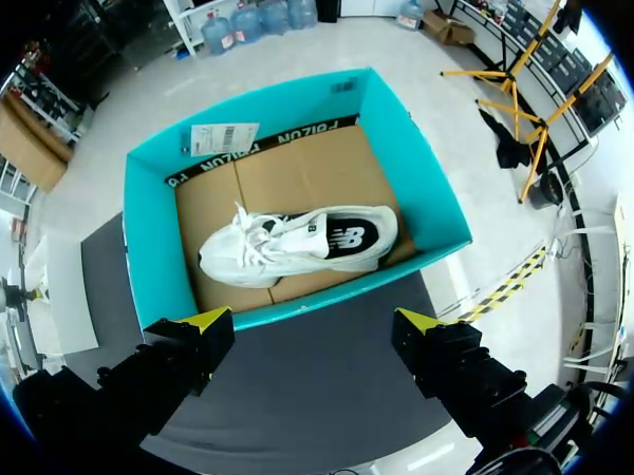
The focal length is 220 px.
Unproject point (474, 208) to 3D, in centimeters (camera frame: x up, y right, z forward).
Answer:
(18.2, 102.0, 117.6)

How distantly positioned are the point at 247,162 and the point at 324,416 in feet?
1.61

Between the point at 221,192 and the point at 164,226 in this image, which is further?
the point at 221,192

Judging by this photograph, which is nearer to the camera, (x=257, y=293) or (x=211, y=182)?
(x=257, y=293)

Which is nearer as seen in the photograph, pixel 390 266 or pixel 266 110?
pixel 266 110

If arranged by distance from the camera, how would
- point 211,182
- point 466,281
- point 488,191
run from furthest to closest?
point 488,191 > point 466,281 > point 211,182

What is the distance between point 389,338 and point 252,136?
1.343 feet

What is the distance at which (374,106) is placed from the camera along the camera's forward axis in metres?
0.30

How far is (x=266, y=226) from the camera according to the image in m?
0.29

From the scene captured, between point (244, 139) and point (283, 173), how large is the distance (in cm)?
9.3

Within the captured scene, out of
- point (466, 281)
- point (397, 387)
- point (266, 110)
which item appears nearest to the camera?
point (266, 110)

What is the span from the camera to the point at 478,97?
135.0cm

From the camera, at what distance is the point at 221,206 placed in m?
0.37

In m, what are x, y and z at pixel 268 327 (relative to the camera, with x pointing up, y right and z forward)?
(-0.148, -0.078, 0.341)

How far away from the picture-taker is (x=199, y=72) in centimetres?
145.5

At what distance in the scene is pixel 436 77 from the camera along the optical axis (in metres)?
1.38

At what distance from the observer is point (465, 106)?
1.33 metres

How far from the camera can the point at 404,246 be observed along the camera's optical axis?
351 mm

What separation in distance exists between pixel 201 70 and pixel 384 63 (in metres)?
1.67

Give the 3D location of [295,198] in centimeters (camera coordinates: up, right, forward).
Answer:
(6.5, -3.7, 37.4)

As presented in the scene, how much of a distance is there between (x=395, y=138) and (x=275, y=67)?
1.73m

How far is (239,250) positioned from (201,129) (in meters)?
0.19

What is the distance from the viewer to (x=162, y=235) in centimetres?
30.1
